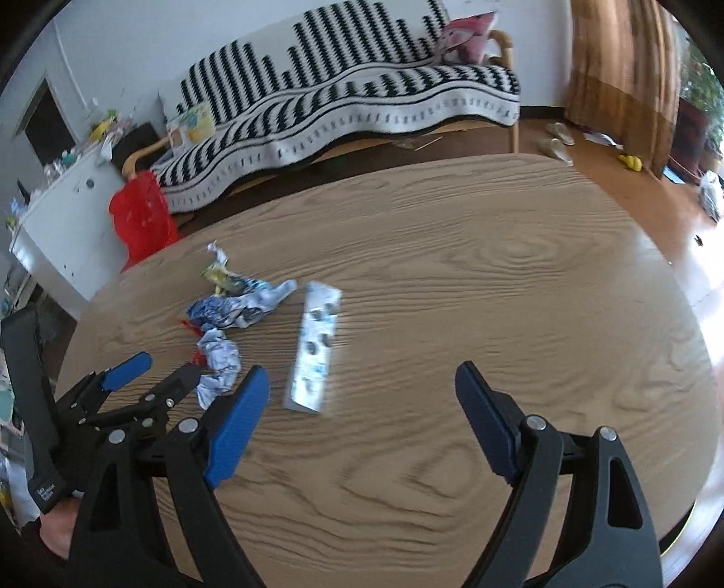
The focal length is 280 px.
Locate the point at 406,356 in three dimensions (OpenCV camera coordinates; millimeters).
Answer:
(33, 47, 210)

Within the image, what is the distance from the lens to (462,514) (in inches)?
5.09

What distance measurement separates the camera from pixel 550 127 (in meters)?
1.199

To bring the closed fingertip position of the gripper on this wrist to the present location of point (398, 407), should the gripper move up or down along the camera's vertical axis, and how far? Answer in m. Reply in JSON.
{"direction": "down", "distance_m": 0.043}

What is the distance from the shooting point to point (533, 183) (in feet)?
0.976

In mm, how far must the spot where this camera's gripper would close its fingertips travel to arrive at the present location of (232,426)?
69

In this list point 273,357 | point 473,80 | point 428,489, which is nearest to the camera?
point 428,489

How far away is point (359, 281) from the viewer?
0.268 meters

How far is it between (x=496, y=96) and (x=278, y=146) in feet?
2.548

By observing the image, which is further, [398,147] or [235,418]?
[398,147]

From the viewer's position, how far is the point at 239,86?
3.253 ft

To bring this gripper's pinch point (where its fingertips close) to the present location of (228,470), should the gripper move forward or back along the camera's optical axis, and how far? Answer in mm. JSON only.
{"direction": "back", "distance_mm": 65}

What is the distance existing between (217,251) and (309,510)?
1.065 feet

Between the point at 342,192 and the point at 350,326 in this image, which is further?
the point at 342,192

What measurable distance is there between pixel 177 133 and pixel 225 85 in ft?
1.200

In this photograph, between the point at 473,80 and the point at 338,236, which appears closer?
the point at 338,236

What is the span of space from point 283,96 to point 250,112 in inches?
7.11

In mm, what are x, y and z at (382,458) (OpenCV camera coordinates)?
(13, 112, 167)

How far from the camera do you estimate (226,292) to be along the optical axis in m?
0.301

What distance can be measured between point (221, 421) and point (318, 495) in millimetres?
132

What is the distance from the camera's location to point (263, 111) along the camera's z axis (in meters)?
0.870

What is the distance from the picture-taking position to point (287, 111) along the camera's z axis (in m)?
0.777

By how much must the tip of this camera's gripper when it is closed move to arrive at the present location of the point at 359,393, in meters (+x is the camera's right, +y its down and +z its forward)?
(-0.004, 0.037, 0.072)

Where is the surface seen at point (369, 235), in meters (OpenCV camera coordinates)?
(0.006, -0.068, 0.305)

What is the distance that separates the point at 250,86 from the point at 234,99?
0.110m

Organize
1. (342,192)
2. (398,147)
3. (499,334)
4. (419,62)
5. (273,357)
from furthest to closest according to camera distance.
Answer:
(398,147)
(419,62)
(342,192)
(273,357)
(499,334)

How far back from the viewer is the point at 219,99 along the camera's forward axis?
1.014 meters
